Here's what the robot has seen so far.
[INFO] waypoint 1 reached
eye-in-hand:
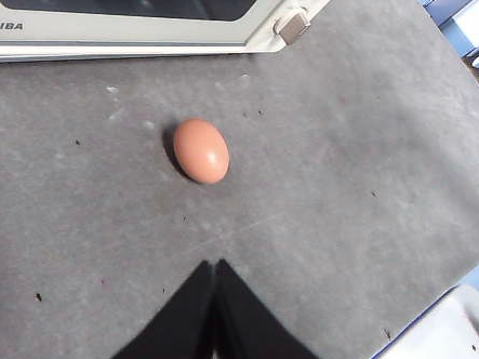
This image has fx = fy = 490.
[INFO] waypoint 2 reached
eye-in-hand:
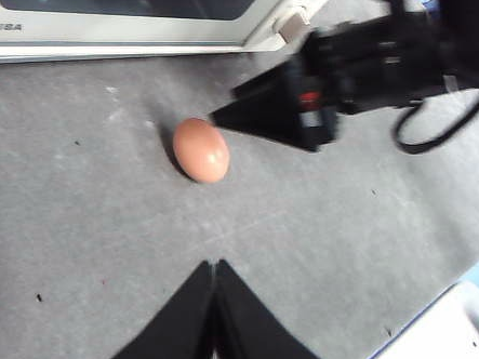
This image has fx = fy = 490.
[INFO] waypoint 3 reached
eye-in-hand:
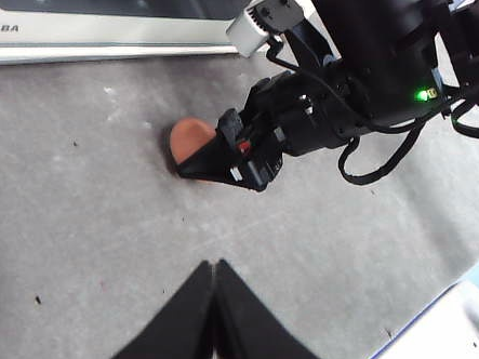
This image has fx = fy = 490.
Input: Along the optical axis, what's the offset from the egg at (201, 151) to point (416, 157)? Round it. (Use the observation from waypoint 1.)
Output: 28 cm
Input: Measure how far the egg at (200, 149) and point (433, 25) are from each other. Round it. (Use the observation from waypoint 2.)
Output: 19 cm
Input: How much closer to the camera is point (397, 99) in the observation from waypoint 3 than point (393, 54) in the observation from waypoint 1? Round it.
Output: 48 cm
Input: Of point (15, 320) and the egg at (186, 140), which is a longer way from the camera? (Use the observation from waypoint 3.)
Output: The egg at (186, 140)
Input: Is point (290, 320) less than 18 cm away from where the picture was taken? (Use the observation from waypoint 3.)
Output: No
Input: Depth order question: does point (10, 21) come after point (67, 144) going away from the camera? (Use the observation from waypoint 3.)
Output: No
